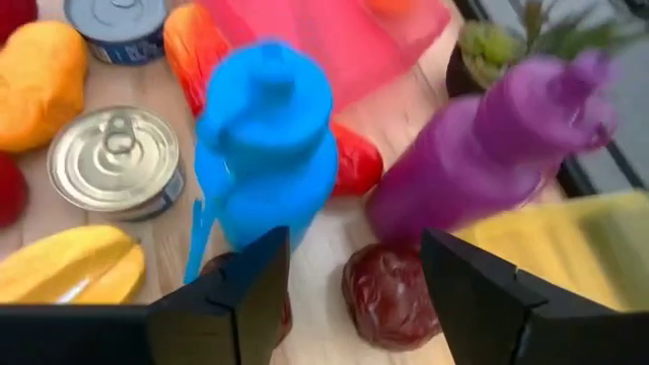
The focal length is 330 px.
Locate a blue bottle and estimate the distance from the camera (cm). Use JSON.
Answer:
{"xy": [270, 142], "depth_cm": 11.4}

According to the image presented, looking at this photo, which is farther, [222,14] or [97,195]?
[222,14]

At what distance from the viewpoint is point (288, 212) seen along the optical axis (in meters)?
0.153

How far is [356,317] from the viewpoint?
0.736ft

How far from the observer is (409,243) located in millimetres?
255

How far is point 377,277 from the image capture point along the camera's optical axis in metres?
0.223

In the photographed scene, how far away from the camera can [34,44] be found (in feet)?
0.838

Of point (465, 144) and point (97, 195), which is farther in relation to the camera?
point (97, 195)

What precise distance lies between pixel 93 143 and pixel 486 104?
26.1 cm

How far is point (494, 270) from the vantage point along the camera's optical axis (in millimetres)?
74

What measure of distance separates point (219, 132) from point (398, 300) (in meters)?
0.161

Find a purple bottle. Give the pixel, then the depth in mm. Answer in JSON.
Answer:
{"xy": [498, 152], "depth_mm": 165}

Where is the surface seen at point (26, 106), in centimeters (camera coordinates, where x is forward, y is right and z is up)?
(24.1, -21.9, 5.6)

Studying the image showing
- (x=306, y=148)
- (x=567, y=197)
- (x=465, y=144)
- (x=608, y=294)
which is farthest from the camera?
(x=567, y=197)

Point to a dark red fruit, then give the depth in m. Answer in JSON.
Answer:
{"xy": [390, 289], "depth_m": 0.218}

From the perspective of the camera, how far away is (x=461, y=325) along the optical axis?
0.081m

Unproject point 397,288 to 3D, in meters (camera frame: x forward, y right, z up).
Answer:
(0.218, 0.047, -0.069)

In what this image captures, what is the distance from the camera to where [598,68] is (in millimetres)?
135

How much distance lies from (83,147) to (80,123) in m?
0.021

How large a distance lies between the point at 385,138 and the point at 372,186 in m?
0.076
